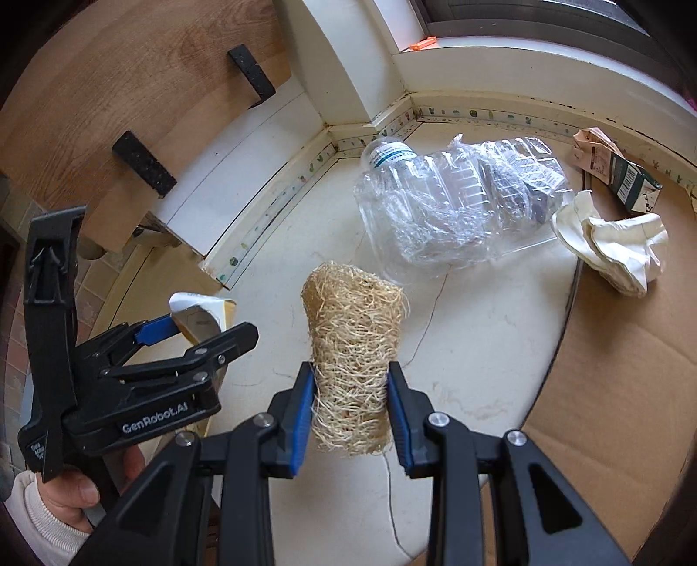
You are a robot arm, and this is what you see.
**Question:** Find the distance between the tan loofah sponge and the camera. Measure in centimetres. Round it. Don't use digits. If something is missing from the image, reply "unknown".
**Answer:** eleven centimetres

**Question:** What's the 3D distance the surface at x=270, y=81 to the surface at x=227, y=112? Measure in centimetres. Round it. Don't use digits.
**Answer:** six centimetres

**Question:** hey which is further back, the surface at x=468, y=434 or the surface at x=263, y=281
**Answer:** the surface at x=263, y=281

